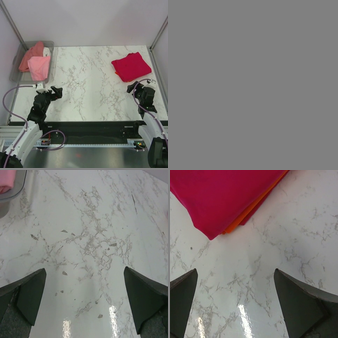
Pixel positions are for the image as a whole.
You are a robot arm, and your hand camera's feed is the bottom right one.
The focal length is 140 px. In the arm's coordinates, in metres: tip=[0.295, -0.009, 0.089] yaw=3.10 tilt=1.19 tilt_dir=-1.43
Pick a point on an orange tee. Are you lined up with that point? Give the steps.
Orange tee: pixel (234, 226)
Where the gripper would land if lowered vertically: (256, 280)
Offset right in the image: about -0.026 m
Offset up in the image: about 0.088 m
Image right, in the arm's axes = (cos(yaw), sin(yaw)) = (cos(3.10), sin(3.10)) = (-0.999, 0.042)
Image up, in the arm's axes = (-sin(yaw), cos(yaw)) = (-0.042, -0.999)
Move = offset right * image right + offset up * image up = -0.026 * (-0.999, 0.042) + 0.088 * (-0.042, -0.999) = (0.022, -0.089) m
New position = tip + move = (0.295, -0.009) + (0.022, -0.089) = (0.317, -0.098) m
Length of the move = sqrt(0.022^2 + (-0.089)^2) = 0.092 m
Lined up (within 0.02 m)? 0.092 >= 0.02, so no
